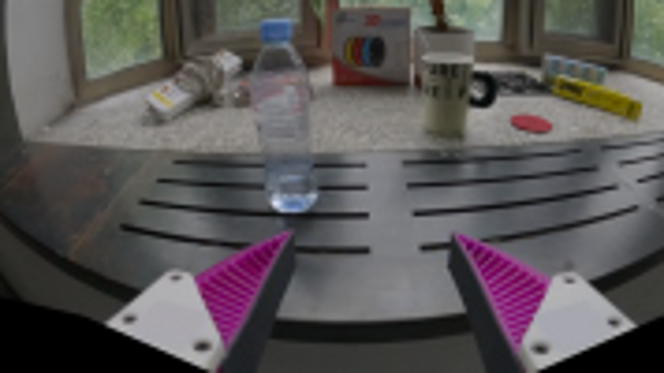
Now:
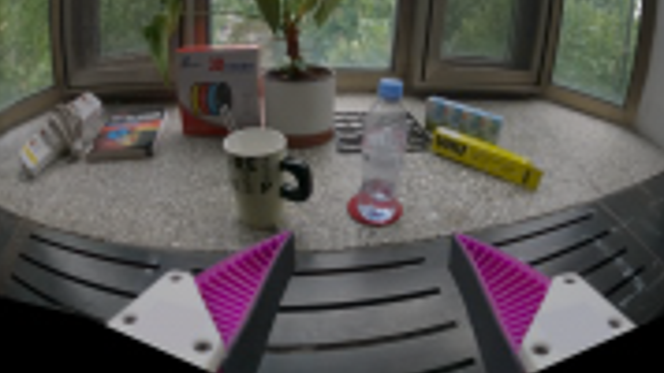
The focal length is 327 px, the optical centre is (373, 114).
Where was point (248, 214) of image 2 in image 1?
[438, 122]
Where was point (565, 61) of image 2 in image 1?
[639, 41]
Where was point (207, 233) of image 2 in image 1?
[401, 139]
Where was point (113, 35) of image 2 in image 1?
[237, 8]
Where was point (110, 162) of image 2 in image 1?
hidden
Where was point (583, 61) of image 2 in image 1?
[654, 36]
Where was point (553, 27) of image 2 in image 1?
[628, 6]
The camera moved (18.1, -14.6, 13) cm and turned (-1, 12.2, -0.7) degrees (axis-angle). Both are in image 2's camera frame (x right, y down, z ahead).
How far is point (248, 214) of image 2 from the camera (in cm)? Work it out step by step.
Same point in image 1: (438, 122)
Lens distortion: too large to triangulate
Depth ≈ 44.2 cm
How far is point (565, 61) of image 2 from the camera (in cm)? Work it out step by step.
Same point in image 1: (639, 41)
Lens distortion: too large to triangulate
Depth ≈ 123.5 cm
